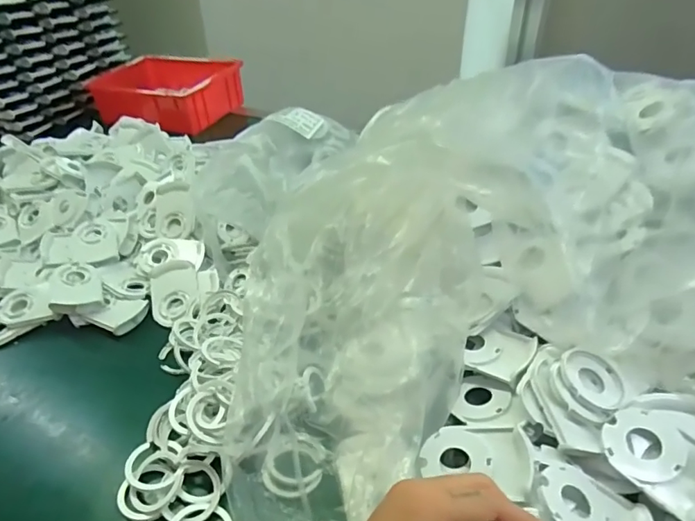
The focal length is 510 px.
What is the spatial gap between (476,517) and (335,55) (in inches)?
65.51

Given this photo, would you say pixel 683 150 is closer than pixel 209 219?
Yes

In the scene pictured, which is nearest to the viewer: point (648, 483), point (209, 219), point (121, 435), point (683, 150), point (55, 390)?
point (648, 483)

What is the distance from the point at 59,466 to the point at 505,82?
0.604 m

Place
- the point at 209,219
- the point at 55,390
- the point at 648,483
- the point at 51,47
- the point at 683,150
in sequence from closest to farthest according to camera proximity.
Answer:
the point at 648,483 → the point at 55,390 → the point at 683,150 → the point at 209,219 → the point at 51,47

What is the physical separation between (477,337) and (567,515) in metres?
0.178

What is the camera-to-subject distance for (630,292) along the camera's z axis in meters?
0.479

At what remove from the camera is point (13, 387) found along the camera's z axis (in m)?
0.501

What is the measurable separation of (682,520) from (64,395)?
1.779ft

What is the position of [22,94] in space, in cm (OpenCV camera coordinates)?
(-71.2, -35.5, 109.8)

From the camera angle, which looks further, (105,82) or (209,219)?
(105,82)

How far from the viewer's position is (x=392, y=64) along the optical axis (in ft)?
5.724

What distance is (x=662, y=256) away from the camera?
0.481m

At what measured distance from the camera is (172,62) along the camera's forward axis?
134.6 cm

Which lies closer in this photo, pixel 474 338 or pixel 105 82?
pixel 474 338

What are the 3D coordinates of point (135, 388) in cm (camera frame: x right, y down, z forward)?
(-21.9, 13.2, 48.9)

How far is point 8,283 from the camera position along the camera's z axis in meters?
0.602

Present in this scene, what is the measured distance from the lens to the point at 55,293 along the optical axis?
1.876 feet

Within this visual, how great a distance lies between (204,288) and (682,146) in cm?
52.4

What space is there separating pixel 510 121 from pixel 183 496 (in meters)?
0.481

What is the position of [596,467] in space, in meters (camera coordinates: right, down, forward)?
(0.185, 0.159, 0.387)

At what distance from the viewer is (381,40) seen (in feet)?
5.660

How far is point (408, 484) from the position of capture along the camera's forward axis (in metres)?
0.292
